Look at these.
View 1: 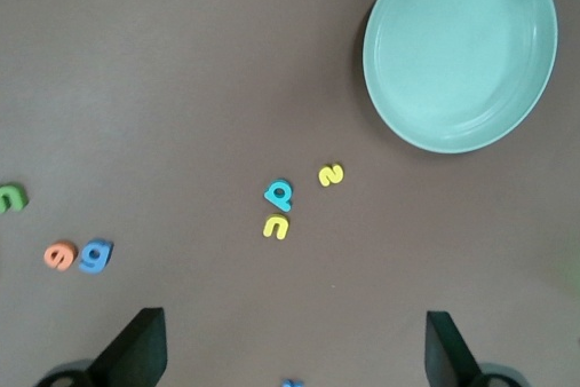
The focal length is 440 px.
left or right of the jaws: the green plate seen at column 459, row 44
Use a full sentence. To line up with the green plate seen at column 459, row 44, the gripper must shift right.
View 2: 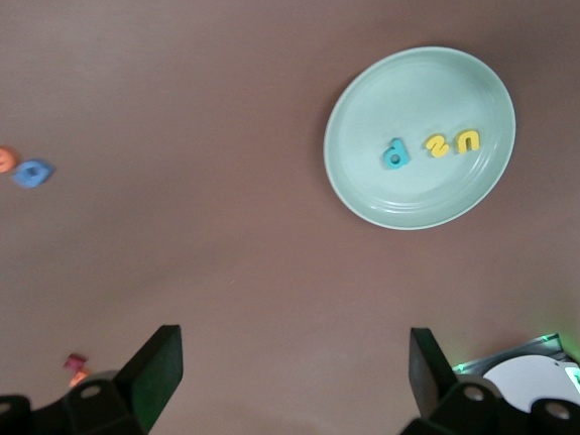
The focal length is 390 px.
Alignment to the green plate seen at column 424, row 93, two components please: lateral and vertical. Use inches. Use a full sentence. To point right at the green plate seen at column 424, row 93, I need to shift 4.5 inches to the right and 5.3 inches up.
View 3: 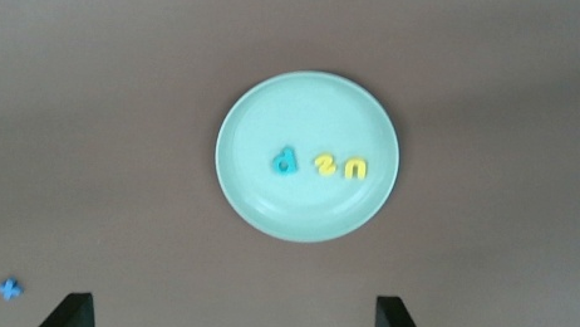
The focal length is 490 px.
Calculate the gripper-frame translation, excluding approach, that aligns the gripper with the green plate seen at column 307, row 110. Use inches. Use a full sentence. To line the gripper up with the green plate seen at column 307, row 110, it should move 2.1 inches to the right and 1.5 inches up.
